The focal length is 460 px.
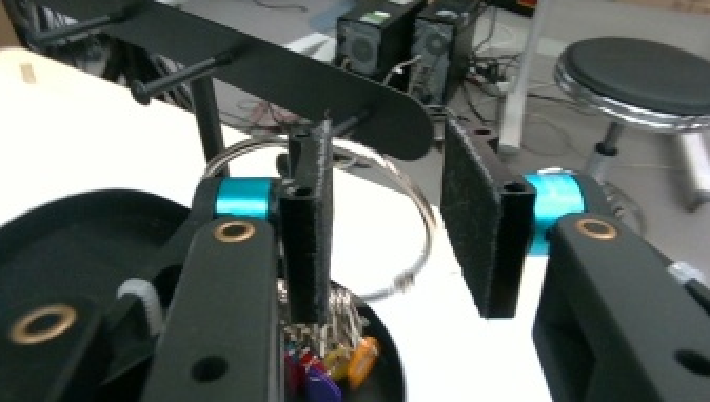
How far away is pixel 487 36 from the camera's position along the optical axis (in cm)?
223.5

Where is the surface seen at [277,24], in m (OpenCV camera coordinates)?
(-0.391, -0.889, 2.263)

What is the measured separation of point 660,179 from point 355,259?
4.772 ft

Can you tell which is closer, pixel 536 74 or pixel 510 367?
pixel 510 367

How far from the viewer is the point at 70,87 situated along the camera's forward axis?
1.722 feet

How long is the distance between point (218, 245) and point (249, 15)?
2513 millimetres

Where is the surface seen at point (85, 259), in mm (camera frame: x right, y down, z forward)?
(-194, 42, 327)

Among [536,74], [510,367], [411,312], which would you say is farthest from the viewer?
[536,74]

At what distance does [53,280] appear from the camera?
1.027 ft

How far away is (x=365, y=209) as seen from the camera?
389mm

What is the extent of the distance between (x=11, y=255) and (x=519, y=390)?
349 mm

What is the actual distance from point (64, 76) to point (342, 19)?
104.8 cm

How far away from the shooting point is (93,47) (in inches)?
70.67

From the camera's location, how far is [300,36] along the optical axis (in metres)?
2.155

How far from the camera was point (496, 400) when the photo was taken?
0.873ft

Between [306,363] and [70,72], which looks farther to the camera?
[70,72]

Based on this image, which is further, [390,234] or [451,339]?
[390,234]

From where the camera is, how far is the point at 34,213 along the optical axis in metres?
0.321

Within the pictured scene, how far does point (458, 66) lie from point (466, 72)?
0.517 ft

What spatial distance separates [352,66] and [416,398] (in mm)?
1383

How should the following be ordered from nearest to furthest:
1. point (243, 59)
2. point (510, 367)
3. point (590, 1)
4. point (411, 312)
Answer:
point (243, 59), point (510, 367), point (411, 312), point (590, 1)

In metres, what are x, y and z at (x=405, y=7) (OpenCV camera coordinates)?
(0.172, -0.660, 1.535)

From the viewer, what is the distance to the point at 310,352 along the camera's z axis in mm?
218
